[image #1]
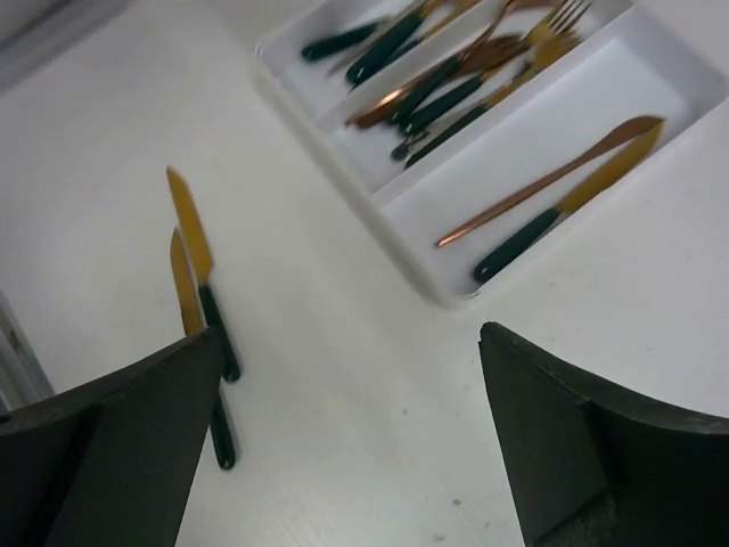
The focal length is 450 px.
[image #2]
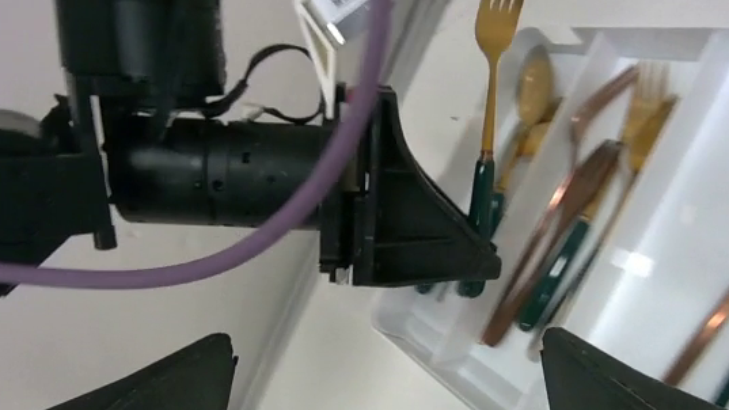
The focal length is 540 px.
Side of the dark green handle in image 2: right.
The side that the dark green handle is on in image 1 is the right.
